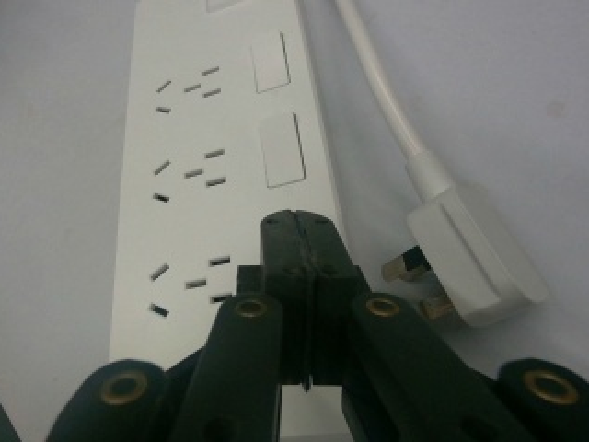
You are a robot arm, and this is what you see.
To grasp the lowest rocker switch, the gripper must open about 1.4 centimetres.
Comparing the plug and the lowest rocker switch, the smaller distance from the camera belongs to the plug.
